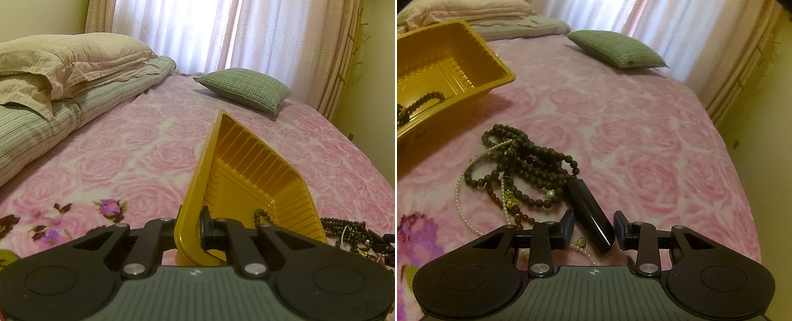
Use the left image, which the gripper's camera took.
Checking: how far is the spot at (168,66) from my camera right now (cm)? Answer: Looks like 117.9 centimeters.
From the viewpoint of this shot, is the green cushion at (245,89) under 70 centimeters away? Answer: no
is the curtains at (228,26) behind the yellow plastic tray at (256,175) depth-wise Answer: yes
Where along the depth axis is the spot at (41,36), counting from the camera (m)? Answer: Somewhere near 0.337 meters.
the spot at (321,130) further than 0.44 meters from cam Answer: yes
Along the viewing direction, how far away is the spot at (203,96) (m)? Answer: Roughly 0.980 meters.
